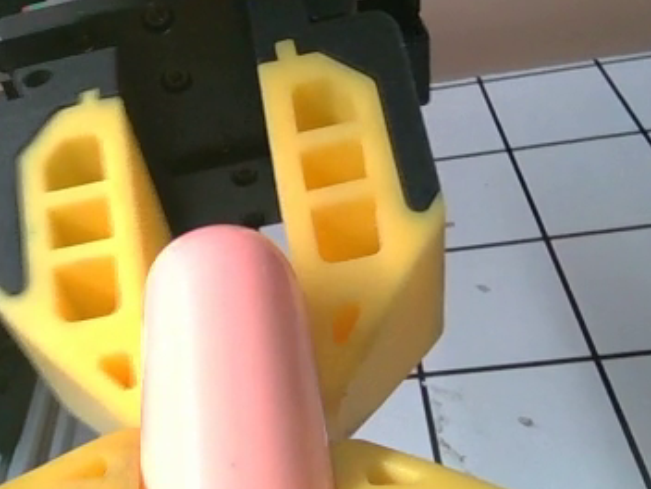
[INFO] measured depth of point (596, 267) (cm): 49.8
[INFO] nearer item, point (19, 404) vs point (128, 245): point (128, 245)
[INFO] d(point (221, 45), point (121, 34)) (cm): 2.0
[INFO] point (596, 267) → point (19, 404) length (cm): 38.5
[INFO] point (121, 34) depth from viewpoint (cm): 14.0
